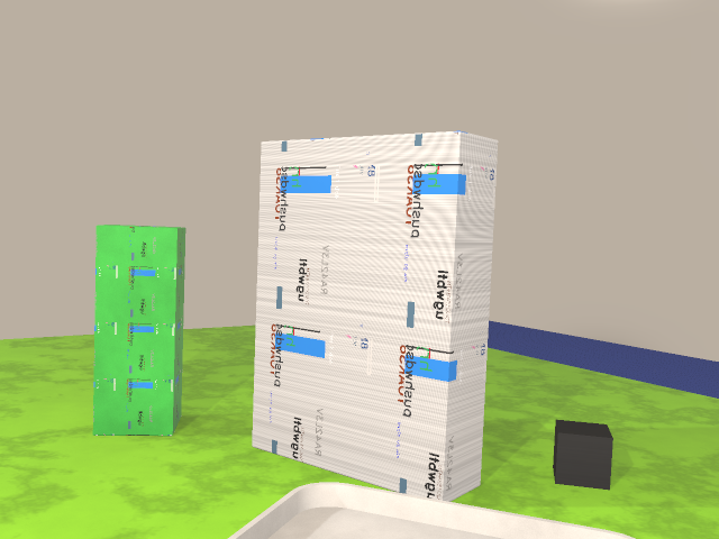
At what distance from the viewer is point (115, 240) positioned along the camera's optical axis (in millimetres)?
670

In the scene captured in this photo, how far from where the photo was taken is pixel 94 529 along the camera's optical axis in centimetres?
47.9

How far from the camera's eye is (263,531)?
1.522ft

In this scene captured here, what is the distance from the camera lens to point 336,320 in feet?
1.975

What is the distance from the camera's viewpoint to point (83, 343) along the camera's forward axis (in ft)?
3.806

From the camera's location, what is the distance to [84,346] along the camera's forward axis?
3.712ft

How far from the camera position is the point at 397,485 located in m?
0.569

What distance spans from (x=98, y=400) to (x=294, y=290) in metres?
0.222

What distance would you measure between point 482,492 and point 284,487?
15.7cm

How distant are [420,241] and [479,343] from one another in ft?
0.312

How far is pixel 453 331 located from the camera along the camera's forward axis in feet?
1.770

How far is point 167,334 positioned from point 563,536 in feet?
1.287

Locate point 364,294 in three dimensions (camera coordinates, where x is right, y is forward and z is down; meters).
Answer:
(0.004, 0.584, 0.020)

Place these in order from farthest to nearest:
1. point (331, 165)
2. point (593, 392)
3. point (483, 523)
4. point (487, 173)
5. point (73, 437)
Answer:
point (593, 392), point (73, 437), point (331, 165), point (487, 173), point (483, 523)

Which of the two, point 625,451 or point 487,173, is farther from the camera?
point 625,451

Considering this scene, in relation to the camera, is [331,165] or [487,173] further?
[331,165]

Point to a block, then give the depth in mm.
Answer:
[582,454], 600 mm

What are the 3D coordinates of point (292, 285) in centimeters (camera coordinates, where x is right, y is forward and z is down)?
(-5.8, 63.1, 1.4)

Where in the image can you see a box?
(138,329)
